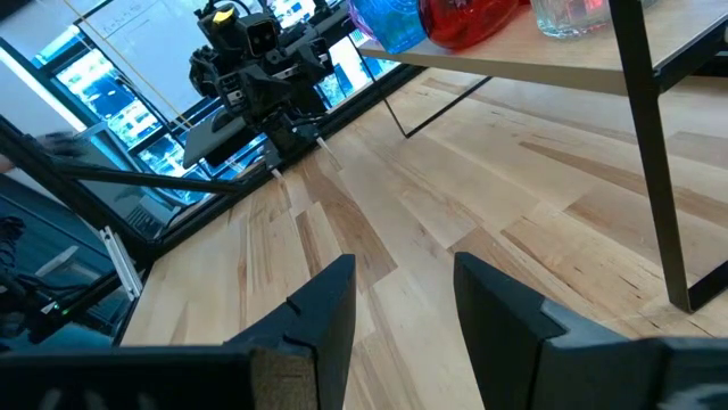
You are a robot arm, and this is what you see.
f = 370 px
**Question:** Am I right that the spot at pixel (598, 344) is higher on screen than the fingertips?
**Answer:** no

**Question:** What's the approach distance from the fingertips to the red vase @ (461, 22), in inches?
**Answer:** 6.7

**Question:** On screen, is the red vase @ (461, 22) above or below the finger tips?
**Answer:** above

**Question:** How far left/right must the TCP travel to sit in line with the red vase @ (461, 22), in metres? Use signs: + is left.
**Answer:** -0.047

